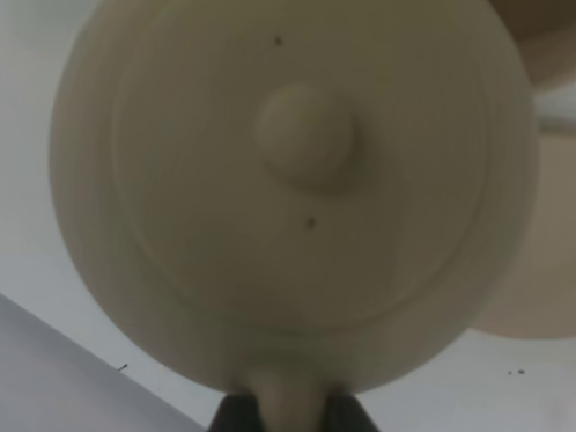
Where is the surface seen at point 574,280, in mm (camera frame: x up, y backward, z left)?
(-23, -256, -103)

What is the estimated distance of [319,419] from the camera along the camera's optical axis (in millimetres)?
108

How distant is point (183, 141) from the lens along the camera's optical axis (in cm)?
14.1

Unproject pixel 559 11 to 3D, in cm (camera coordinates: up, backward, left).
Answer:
(5.6, -19.7, -7.4)

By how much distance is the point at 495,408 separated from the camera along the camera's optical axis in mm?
313

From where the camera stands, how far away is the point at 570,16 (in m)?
0.196

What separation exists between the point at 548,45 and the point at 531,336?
12.0 cm

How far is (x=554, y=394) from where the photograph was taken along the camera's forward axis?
11.81 inches

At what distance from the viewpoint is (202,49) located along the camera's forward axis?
14.1 cm

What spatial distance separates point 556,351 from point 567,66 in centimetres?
13.3

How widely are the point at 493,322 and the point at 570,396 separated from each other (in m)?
0.060

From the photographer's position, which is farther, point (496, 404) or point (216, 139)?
point (496, 404)

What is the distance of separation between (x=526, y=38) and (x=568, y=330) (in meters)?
0.120

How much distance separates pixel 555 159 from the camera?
22.9 cm

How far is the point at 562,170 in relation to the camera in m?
0.231

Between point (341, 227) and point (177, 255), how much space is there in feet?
0.110

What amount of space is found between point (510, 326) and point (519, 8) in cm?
12.5

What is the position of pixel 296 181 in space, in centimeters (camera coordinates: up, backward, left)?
(0.7, -14.3, -0.2)

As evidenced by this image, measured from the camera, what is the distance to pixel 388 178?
0.475ft
